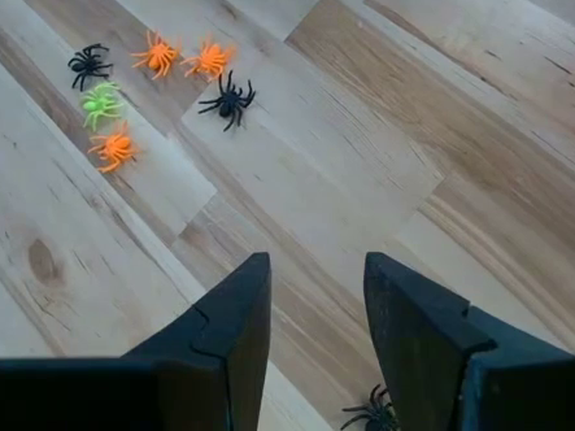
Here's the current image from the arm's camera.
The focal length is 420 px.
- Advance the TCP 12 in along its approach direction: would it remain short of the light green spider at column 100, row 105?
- nope
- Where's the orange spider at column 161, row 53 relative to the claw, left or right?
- left
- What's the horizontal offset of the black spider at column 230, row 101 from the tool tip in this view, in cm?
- left: 4.2 cm
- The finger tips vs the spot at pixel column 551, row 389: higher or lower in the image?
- higher
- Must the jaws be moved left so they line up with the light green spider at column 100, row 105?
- yep
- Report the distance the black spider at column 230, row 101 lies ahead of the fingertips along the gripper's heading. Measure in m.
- 0.154 m
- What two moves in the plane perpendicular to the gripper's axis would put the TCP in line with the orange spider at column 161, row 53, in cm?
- left: 8.8 cm and up: 4.8 cm
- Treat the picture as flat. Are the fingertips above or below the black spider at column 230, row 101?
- below
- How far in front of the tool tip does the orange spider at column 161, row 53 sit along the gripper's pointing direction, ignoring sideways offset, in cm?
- 18.3 cm
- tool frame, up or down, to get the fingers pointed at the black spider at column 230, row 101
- up
